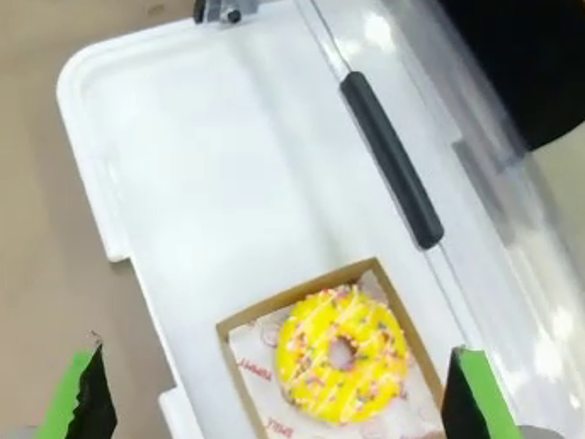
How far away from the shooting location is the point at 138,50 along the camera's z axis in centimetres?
48.0

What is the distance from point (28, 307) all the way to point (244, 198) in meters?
0.184

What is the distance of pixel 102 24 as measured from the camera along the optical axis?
512mm

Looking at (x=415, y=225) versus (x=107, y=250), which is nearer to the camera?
(x=415, y=225)

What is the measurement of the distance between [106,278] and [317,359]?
0.165 meters

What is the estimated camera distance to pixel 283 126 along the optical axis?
0.501 meters

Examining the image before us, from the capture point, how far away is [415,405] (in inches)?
17.17

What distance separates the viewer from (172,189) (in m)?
0.465

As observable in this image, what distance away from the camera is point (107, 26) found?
512 millimetres

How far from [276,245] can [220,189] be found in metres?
0.061

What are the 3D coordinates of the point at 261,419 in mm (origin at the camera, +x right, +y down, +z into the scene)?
(-21, 140, 416)

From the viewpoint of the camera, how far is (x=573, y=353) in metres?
0.298

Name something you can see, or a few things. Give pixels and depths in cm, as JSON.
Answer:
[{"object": "yellow donut", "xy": [342, 353], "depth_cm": 43.1}]

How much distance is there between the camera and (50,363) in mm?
410

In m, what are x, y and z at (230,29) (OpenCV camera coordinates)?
(-0.053, -0.164, 0.513)

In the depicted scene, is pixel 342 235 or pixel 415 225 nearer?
pixel 415 225

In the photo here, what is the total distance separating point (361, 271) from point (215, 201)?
4.82 inches
